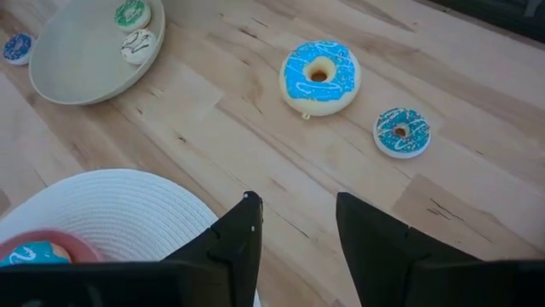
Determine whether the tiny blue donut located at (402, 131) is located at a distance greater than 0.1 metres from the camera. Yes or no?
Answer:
yes
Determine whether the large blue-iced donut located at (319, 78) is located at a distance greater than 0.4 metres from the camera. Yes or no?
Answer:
no
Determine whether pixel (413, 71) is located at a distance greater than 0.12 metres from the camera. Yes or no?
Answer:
yes
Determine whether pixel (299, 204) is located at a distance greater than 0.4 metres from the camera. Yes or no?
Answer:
no
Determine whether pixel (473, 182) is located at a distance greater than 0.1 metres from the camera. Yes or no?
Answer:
yes
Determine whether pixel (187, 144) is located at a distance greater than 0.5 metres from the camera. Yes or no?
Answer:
no
